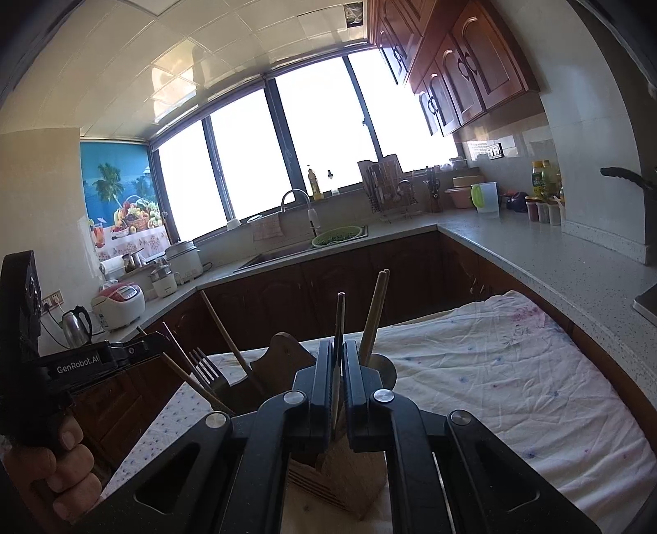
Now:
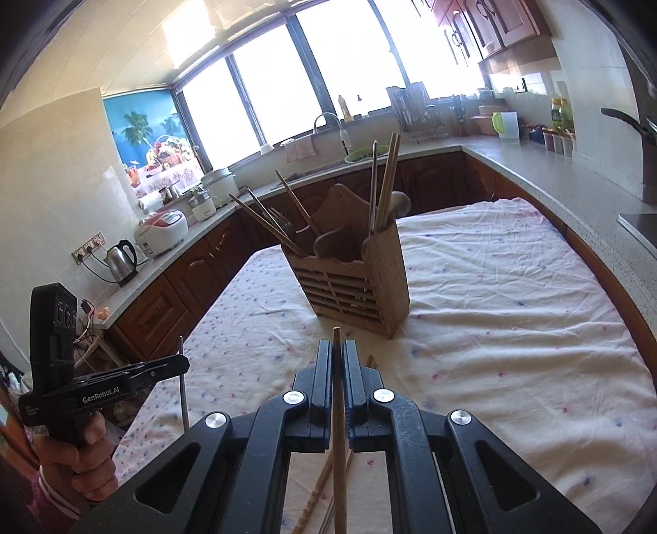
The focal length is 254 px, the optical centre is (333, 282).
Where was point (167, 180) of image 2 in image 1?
[132, 246]
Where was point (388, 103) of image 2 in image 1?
[360, 179]
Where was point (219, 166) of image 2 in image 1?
[184, 238]
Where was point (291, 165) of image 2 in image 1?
[257, 244]
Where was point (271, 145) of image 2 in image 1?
[238, 220]
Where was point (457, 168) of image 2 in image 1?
[432, 249]
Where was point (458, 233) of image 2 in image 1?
[446, 353]
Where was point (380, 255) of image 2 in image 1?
[347, 458]
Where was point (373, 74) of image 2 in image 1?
[345, 147]
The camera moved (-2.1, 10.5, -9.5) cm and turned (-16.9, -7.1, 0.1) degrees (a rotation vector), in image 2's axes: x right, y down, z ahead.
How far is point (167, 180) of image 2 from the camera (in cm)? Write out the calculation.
Same point in image 1: (132, 246)
Lens distortion: too large to triangulate
Estimated depth ≈ 169.1 cm
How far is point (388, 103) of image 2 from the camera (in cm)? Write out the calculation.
Same point in image 1: (360, 179)
Lens distortion: too large to triangulate
Estimated depth ≈ 153.3 cm
